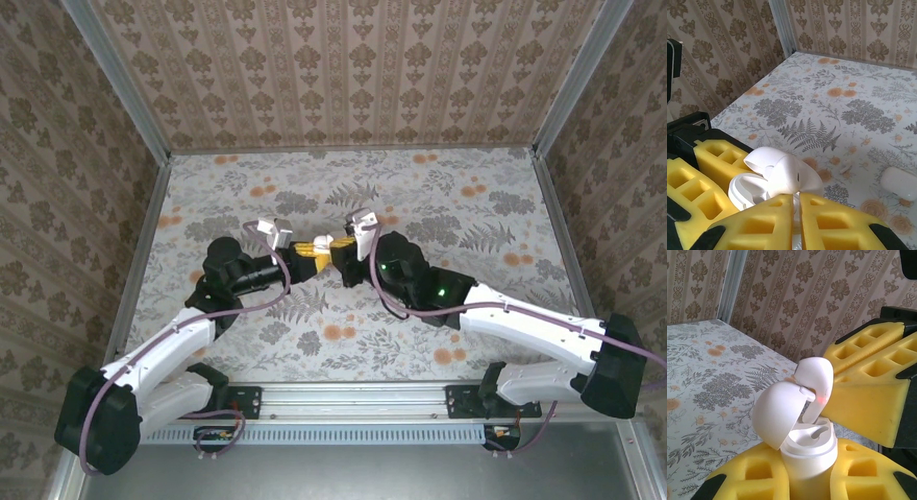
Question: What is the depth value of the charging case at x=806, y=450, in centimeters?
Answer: 6.5 centimetres

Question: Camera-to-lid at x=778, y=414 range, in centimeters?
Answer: 6.7 centimetres

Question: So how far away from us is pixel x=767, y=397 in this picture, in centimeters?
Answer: 7.1 centimetres

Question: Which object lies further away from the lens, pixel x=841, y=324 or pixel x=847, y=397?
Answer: pixel x=841, y=324

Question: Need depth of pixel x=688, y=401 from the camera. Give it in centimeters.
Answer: 42.2 centimetres

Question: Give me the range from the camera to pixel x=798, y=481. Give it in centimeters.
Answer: 6.7 centimetres

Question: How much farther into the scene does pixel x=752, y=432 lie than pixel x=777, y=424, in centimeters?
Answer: 35.0 centimetres

